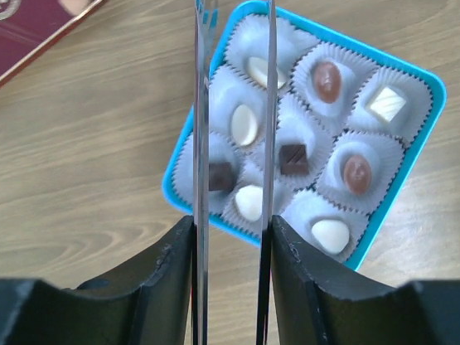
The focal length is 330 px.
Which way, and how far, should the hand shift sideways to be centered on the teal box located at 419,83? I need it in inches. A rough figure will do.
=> 6 inches right
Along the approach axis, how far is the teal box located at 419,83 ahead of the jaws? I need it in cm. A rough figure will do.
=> about 14 centimeters
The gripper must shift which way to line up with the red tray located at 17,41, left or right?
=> left
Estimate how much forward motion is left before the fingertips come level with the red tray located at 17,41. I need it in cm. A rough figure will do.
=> about 25 centimeters
